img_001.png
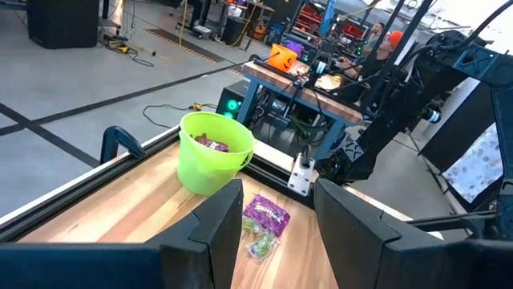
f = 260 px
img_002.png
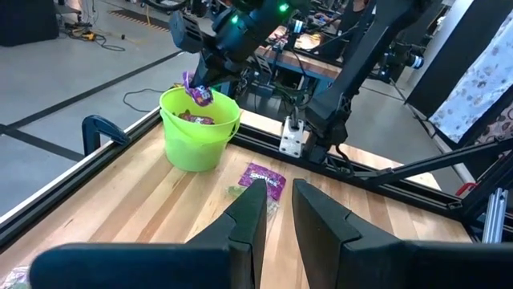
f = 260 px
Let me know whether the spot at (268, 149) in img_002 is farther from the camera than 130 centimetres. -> no
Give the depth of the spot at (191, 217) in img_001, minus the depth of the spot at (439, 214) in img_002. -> -51 centimetres
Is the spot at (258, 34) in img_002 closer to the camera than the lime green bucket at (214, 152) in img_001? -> yes
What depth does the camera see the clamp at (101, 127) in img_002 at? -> 48 centimetres
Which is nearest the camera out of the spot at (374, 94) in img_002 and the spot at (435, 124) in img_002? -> the spot at (435, 124) in img_002
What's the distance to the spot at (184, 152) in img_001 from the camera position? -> 46 centimetres
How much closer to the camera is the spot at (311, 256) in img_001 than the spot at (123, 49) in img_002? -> 282 centimetres
